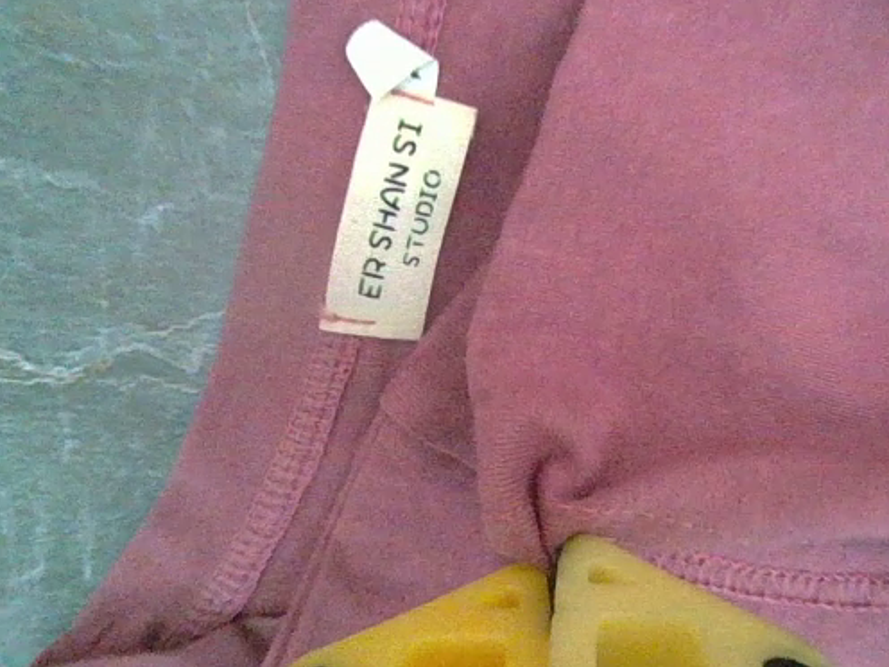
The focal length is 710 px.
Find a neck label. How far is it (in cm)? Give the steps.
Location: (400, 212)
Edges: (366, 336), (425, 99)
Size in the image = √((425 − 366)² + (336 − 99)²) = 244 px
Actual size ≈ 4.0 cm
Distance = focal length × actual size ÷ size in the image = 710 × 4.0 ÷ 244 = 11.6 cm
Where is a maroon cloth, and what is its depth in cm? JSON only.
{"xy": [785, 158], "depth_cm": 11.0}
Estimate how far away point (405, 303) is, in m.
0.117
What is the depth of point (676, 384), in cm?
11.2
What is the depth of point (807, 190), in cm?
11.0
